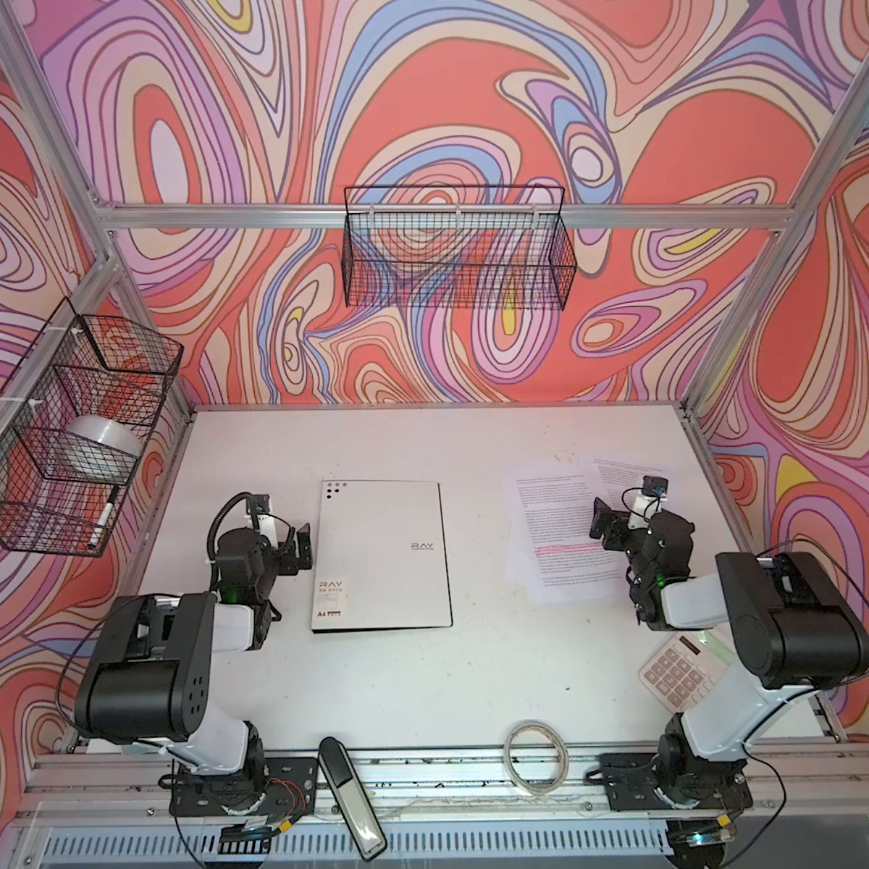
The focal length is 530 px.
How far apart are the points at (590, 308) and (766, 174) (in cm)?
35.2
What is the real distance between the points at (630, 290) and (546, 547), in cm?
54.3
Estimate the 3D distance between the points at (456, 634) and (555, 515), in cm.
31.3
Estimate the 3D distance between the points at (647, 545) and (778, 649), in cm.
30.8
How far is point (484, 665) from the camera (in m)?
0.863
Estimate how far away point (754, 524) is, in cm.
107.2
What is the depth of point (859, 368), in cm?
80.0
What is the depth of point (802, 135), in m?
0.848
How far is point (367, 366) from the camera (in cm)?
120.2
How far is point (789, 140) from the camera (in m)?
0.857
